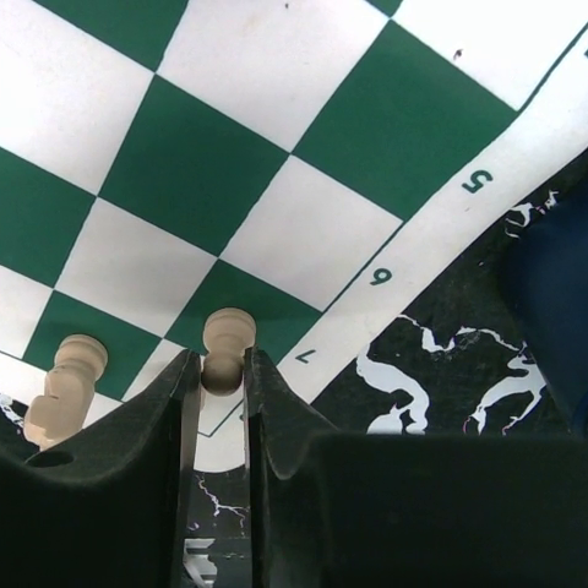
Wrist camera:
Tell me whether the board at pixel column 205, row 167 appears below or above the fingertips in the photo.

above

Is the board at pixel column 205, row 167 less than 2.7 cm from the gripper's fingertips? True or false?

false

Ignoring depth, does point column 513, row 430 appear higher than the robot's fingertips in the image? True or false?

false

